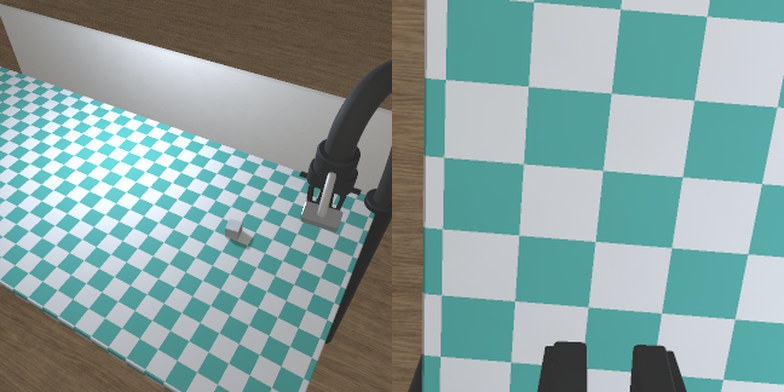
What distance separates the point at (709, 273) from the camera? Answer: 17.1 in, roughly.
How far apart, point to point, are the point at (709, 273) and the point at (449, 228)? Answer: The distance is about 7.0 in.
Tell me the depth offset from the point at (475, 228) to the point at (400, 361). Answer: By about 43.9 in.
